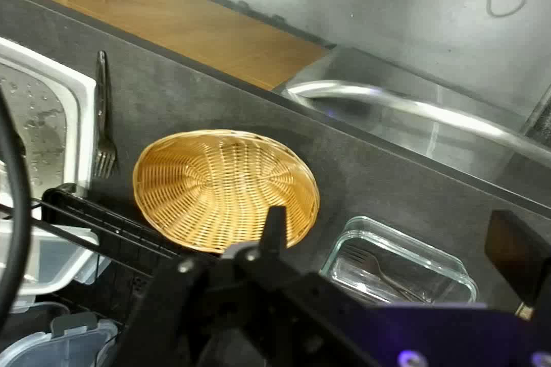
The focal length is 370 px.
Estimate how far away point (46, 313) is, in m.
0.53
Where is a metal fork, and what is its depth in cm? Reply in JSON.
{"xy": [106, 151], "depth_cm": 49.6}
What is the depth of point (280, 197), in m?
0.48
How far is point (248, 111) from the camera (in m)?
0.45
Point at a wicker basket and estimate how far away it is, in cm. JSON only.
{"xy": [213, 175], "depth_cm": 48.7}
